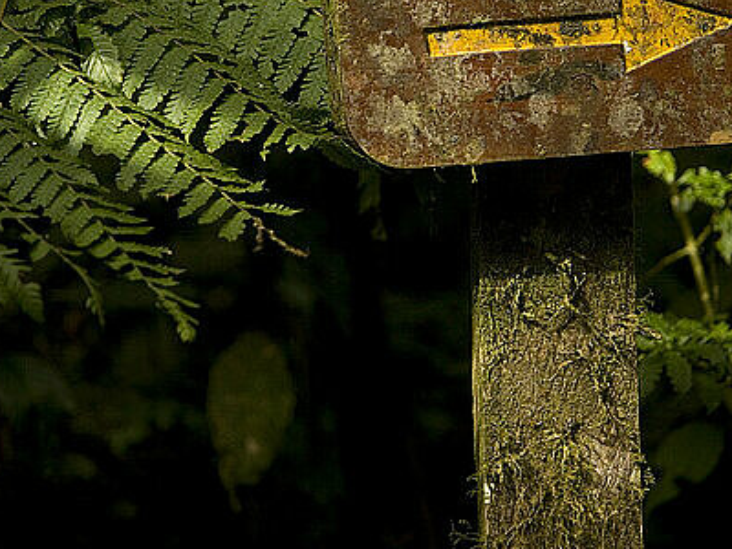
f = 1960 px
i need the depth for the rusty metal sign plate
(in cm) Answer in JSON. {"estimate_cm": 114.1}
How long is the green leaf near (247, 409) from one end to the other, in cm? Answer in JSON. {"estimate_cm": 15.5}
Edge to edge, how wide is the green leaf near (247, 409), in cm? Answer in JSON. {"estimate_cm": 7.6}
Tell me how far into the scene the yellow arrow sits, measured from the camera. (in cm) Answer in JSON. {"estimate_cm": 114.4}
